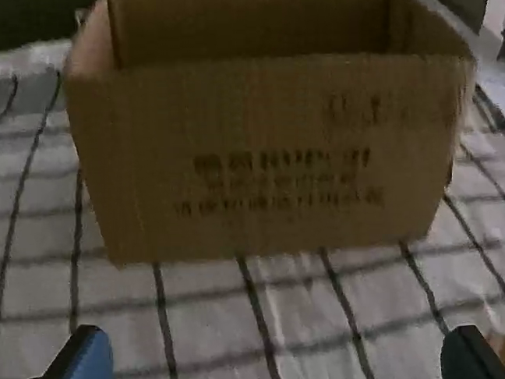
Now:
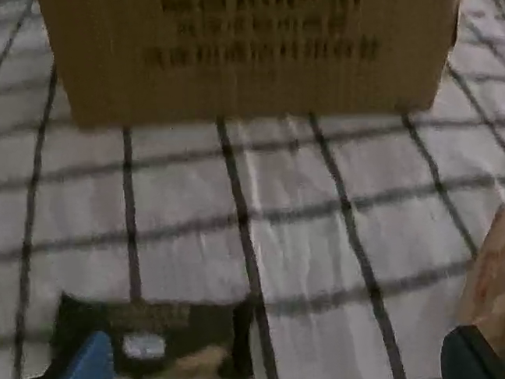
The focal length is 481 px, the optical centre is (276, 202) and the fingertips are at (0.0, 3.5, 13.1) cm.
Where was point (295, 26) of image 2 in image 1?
[311, 181]
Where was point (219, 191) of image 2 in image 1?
[246, 326]
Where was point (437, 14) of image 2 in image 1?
[435, 165]
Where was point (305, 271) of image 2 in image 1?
out of view
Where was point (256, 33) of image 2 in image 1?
[277, 189]
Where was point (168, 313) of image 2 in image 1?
out of view
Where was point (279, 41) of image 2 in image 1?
[297, 194]
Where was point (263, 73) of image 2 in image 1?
[282, 219]
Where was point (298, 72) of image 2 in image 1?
[313, 217]
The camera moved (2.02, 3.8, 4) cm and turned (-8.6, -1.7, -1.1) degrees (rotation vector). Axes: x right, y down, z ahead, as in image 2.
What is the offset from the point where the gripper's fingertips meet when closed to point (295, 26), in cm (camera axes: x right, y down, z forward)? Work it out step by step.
Match in image 1: (311, 181)
Lens distortion: too large to triangulate
Estimated depth ≈ 24.1 cm
Right of the camera ≈ 1.0 cm
Down from the camera ≈ -9.3 cm
From the fingertips = (right, down, depth) - fingertips = (1.0, -9.3, 24.1) - (0.0, 3.5, 13.1) = (1.0, -12.8, 11.0) cm
Would the fingertips close on that exact spot? no
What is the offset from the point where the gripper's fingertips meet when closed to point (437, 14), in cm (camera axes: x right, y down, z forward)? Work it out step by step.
Match in image 1: (435, 165)
Lens distortion: too large to triangulate
Estimated depth ≈ 23.9 cm
Right of the camera ≈ 8.9 cm
Down from the camera ≈ -10.3 cm
From the fingertips = (right, down, depth) - fingertips = (8.9, -10.3, 23.9) - (0.0, 3.5, 13.1) = (8.9, -13.8, 10.8) cm
Would the fingertips close on that exact spot? no
